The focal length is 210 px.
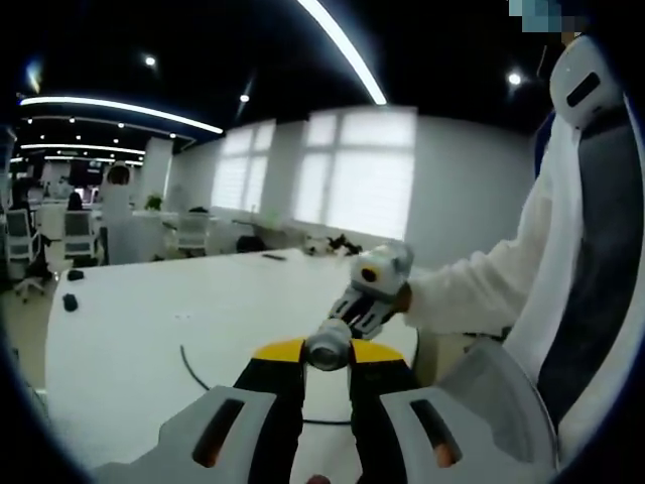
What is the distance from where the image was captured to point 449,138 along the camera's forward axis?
193.2 cm

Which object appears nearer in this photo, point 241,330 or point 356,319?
point 356,319

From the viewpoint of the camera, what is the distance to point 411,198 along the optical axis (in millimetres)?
2226

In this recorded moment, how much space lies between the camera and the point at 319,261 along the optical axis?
5.109 feet

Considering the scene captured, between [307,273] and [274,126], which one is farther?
[274,126]

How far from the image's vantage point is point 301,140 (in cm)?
284.4

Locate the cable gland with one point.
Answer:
[331, 348]

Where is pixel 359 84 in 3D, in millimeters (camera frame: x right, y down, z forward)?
(458, -2129, 2243)

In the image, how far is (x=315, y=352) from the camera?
94 mm

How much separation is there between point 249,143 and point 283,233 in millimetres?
1983

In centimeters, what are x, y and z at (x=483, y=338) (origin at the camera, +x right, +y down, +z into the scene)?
(25.6, 15.3, 24.8)

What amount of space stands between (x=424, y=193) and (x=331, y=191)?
1.173 metres

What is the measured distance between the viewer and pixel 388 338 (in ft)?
2.027

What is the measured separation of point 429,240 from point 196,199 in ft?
15.293

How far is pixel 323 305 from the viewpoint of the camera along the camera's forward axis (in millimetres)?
824

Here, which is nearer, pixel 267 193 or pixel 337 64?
pixel 337 64

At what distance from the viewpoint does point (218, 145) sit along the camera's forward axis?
376.7 cm

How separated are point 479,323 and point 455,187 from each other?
2.205 metres
